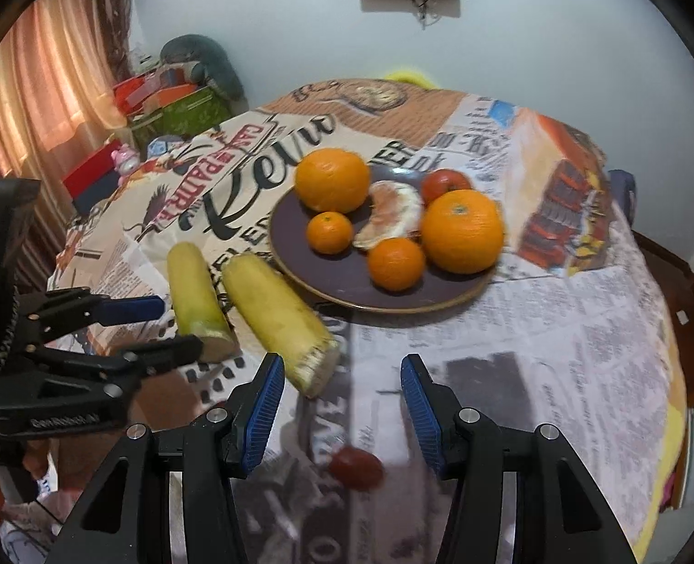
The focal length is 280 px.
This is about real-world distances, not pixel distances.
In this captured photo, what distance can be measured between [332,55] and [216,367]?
4.539 feet

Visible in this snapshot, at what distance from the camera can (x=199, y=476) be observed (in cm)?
4.8

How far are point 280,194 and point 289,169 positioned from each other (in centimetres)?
6.0

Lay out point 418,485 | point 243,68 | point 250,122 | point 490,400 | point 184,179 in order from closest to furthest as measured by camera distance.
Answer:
point 418,485
point 490,400
point 184,179
point 250,122
point 243,68

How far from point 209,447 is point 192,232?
25.8 centimetres

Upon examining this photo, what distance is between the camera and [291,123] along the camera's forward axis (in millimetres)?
406

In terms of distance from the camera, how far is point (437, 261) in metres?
0.19

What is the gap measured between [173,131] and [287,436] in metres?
1.50

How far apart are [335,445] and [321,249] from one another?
13.4cm

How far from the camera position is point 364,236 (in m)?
0.22

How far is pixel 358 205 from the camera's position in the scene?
0.786 feet

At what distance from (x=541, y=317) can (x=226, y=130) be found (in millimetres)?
489

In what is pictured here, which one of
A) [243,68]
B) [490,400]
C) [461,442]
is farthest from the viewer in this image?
[243,68]

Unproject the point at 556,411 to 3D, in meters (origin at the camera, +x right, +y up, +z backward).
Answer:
(0.134, -0.080, -0.129)

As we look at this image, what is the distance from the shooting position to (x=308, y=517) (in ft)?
0.34

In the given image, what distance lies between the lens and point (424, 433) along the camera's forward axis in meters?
0.08

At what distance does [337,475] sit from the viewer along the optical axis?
116 mm

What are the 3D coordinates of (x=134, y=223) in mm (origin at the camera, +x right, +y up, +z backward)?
(-275, 80, -286)

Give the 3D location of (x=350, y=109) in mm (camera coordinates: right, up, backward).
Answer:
(7, 287, -408)

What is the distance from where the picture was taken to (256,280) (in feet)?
0.57

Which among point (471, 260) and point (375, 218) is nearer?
point (471, 260)

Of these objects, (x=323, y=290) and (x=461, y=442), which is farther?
(x=323, y=290)

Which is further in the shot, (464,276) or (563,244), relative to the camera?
(563,244)
